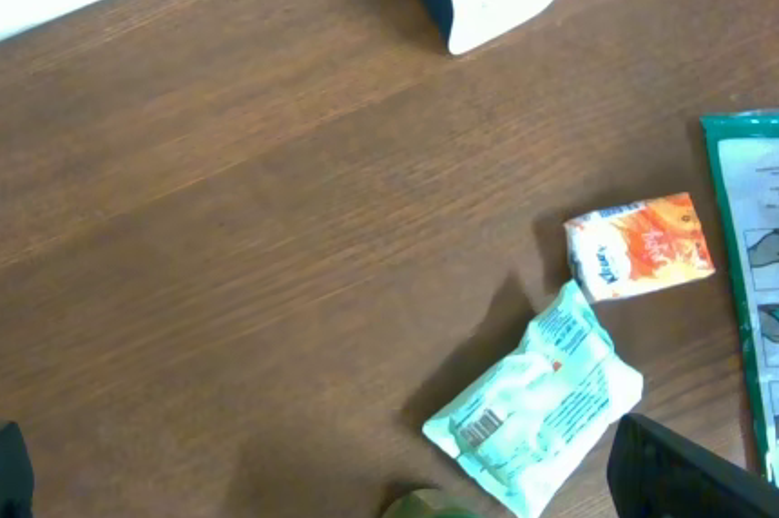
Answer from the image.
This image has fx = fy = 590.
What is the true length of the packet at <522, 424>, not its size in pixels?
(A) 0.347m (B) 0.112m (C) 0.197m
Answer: (B)
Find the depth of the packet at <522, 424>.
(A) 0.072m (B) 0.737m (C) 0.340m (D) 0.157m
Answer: (C)
